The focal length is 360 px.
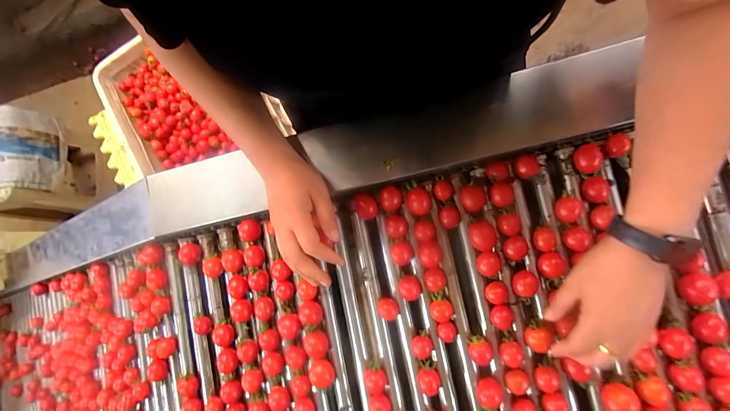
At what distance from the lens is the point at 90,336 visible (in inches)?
24.73

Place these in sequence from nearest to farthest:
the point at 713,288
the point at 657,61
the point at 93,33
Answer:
the point at 657,61 → the point at 713,288 → the point at 93,33

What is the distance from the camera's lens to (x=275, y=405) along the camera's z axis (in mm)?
442

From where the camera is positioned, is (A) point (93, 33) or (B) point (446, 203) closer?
(B) point (446, 203)

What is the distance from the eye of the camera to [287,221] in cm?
38.1

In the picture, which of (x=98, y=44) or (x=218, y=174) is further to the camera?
(x=98, y=44)

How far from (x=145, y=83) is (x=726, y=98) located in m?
1.07

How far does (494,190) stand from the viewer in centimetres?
41.0

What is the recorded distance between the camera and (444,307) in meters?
0.41

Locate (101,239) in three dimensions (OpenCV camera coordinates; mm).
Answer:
(-412, 53, 562)

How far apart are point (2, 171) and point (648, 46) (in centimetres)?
154.3

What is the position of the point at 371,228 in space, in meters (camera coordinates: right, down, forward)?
(0.009, 0.030, 0.458)

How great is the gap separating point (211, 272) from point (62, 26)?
1745 mm

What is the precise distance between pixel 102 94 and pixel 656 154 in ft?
3.61

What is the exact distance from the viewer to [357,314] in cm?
45.4

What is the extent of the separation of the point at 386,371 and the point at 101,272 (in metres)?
0.51

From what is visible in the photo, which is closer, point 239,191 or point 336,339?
point 336,339

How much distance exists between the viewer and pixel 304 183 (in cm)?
39.0

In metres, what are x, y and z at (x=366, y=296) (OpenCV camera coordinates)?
(0.002, 0.115, 0.454)

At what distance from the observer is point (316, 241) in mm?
382

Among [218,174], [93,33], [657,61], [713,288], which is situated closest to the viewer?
[657,61]

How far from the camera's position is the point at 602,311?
0.32 metres

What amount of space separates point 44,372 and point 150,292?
0.49 m
